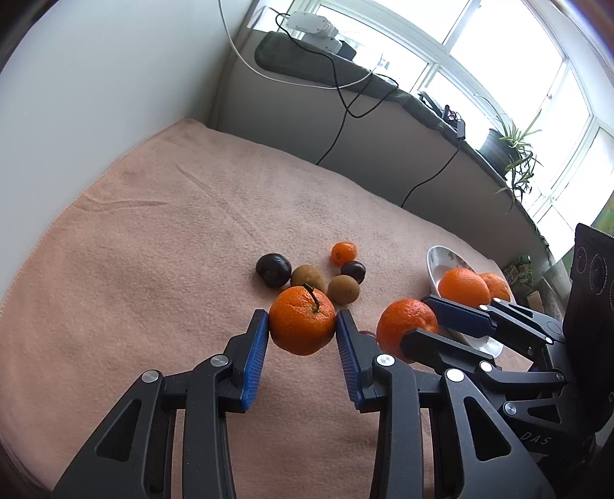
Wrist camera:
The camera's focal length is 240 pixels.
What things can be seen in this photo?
There are orange fruits, small dark and brown round items, a plate, a black gripper, cables, a potted plant and windows.
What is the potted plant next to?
The window
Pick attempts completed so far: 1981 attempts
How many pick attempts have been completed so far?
1981 pick attempts have been completed so far.
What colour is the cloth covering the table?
The cloth is a dusty pink.
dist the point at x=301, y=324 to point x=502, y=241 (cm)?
Estimated: 91 cm.
